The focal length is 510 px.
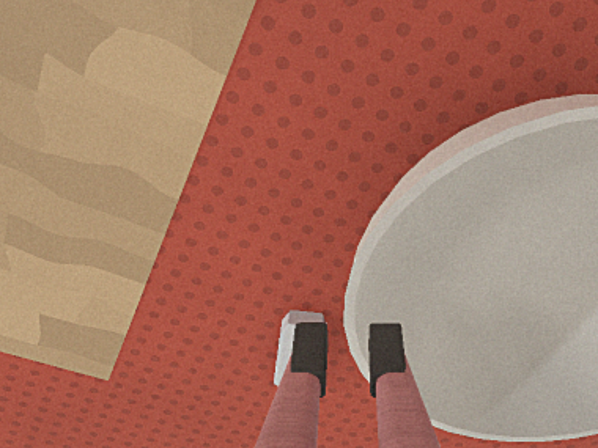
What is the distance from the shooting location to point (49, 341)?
230 mm

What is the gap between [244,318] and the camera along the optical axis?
8.45 inches

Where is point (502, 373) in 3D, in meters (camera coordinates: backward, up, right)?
(-0.190, -0.055, 0.076)

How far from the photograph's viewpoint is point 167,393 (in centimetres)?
24.8

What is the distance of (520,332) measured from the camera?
0.19m

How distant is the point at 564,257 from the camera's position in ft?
0.59

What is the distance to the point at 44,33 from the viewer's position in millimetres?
149

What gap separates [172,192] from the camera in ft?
0.59

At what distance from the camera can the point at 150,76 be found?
154 mm

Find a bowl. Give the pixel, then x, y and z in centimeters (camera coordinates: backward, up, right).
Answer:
(584, 264), at (-18.0, -1.5, 10.5)

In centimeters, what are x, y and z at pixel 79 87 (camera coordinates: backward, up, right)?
(-15.8, 4.1, -6.5)
